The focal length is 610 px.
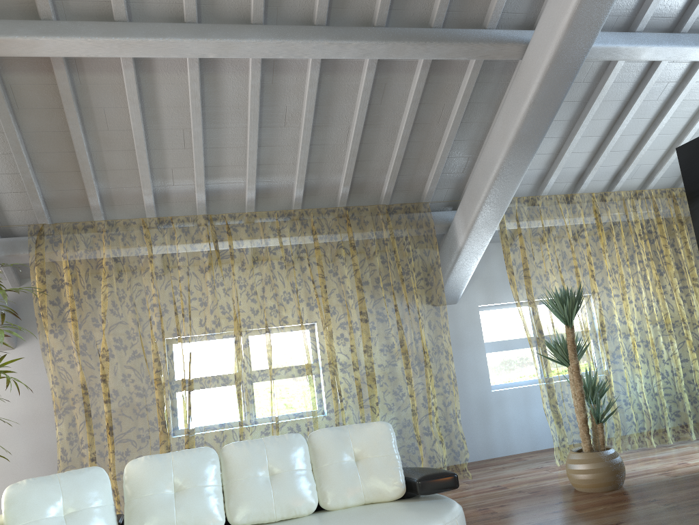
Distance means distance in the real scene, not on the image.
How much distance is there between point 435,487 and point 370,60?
9.73 ft

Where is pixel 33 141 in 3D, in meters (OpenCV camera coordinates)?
(-2.32, -0.89, 4.45)

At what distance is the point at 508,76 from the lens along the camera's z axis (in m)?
4.94

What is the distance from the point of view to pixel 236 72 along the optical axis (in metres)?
4.36

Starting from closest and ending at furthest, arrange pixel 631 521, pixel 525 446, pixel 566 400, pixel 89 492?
pixel 89 492 < pixel 631 521 < pixel 525 446 < pixel 566 400

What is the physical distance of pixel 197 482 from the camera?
3.07m

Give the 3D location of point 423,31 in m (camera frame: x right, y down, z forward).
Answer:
(0.52, -1.63, 4.27)

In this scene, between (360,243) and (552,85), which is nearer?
(552,85)

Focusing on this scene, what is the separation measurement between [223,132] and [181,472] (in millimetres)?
2685

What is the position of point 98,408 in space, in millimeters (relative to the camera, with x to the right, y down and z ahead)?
(-4403, 2558, 10624)

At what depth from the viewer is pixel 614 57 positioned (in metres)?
4.66

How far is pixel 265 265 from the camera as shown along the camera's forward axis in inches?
444

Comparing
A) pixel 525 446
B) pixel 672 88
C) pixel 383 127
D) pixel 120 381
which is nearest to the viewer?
pixel 383 127

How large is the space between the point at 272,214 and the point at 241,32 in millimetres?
7491

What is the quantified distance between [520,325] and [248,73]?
166 inches

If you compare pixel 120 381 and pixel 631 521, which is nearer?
pixel 631 521

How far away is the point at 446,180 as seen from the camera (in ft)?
19.0

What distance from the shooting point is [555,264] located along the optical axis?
12197mm

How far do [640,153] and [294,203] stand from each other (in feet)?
11.4

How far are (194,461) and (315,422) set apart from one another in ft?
37.7

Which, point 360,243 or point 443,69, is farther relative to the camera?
point 360,243

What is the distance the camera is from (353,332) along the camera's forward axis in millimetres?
10687

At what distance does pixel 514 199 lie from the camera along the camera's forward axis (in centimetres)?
1193
